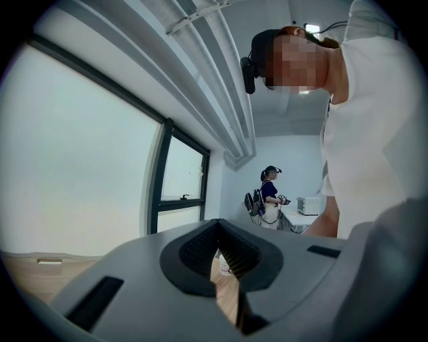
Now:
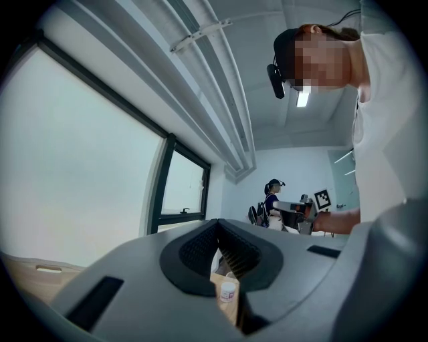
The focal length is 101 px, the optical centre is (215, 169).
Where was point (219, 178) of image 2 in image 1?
[218, 164]
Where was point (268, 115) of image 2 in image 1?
[269, 102]
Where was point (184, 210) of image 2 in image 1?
[184, 196]
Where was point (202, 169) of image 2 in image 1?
[201, 155]
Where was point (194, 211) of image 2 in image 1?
[194, 197]
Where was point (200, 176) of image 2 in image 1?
[199, 163]
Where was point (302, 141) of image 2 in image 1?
[303, 130]
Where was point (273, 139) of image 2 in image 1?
[273, 127]
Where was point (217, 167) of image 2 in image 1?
[216, 153]
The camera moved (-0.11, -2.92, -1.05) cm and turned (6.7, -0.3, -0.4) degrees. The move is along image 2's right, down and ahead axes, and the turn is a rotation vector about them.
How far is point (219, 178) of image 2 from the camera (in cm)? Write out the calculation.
Match in image 1: (218, 164)
Lens distortion: small
Corrected for the turn = (218, 164) rotated by (-6.7, 0.3, 0.4) degrees = (219, 176)
Disparity in y = 176 − 178 = -2 px, too small to triangulate
Estimated depth ≈ 166.3 cm
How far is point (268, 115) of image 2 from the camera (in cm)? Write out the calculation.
Match in image 1: (269, 102)
Lens distortion: too large to triangulate
Estimated depth ≈ 232.0 cm
